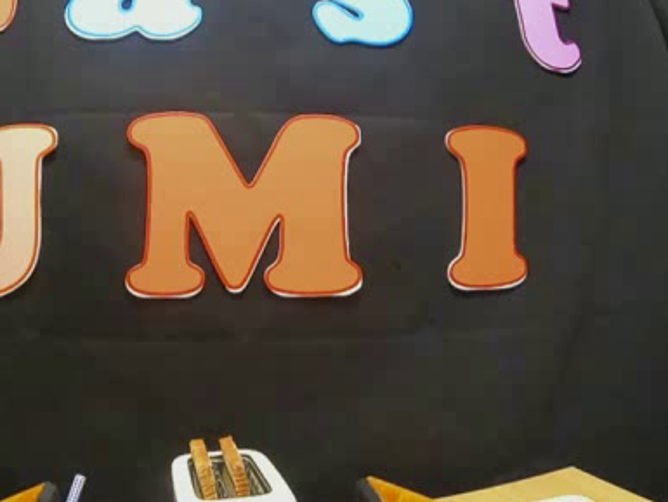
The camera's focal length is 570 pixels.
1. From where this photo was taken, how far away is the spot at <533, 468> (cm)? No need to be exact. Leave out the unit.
88
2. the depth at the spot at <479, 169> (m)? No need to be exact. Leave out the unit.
0.88
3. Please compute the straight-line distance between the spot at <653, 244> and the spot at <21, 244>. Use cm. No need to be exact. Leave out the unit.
109
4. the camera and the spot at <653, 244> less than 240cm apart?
yes
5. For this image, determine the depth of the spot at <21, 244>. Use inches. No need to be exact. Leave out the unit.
26
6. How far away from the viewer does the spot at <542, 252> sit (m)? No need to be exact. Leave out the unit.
0.91
